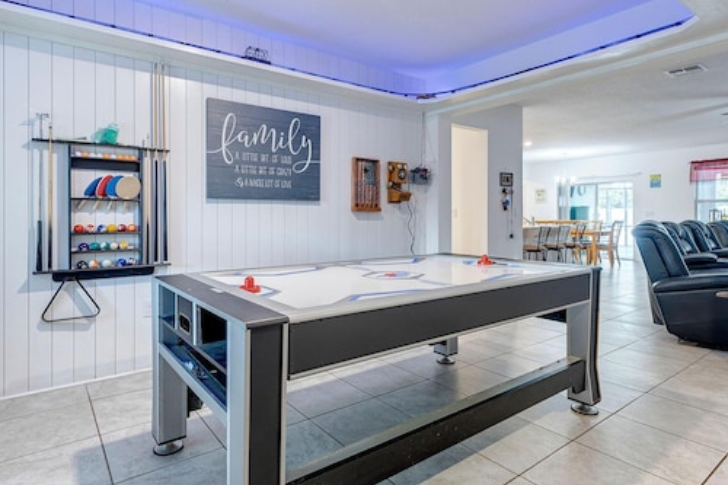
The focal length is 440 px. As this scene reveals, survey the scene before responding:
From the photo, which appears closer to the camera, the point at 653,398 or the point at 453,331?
the point at 453,331

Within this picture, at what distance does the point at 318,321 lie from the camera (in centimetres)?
138

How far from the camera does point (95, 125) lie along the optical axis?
9.39 feet

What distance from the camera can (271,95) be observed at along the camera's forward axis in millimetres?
3747

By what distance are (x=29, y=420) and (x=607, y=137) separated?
9257 millimetres

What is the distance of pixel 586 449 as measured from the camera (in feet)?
7.29

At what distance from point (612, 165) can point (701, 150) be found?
1727 millimetres

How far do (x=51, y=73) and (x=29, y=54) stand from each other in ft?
0.51

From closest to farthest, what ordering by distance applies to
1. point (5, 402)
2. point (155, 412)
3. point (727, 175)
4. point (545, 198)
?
point (155, 412) → point (5, 402) → point (727, 175) → point (545, 198)

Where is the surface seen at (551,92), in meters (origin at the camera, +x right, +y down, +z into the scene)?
(1.75, -1.42, 4.15)

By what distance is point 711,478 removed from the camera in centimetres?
201

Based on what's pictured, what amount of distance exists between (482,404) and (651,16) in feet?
10.2

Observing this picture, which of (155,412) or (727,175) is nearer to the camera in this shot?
(155,412)

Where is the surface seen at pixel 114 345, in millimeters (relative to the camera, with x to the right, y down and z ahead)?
(-1786, 734, 3032)

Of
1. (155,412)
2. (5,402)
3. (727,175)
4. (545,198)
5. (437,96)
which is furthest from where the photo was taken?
(545,198)

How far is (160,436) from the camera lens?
2.04 m

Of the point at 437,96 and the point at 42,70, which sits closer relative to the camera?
the point at 42,70

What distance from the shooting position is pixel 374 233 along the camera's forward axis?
4629mm

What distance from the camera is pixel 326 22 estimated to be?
135 inches

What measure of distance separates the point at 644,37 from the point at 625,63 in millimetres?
360

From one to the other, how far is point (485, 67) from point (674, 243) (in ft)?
7.90

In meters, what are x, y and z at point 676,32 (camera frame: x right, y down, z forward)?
(2.01, -1.36, 2.88)

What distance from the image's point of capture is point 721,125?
7.39 meters
